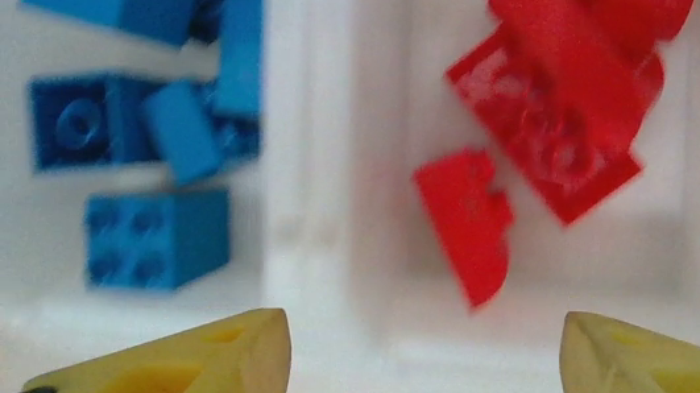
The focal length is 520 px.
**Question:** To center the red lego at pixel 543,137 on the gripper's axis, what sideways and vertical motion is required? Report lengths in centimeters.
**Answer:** 3.7 cm to the right / 0.3 cm up

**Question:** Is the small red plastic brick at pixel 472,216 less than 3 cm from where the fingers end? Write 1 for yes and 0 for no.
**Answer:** 0

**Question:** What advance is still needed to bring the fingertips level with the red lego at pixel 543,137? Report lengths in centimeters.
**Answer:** Approximately 7.8 cm

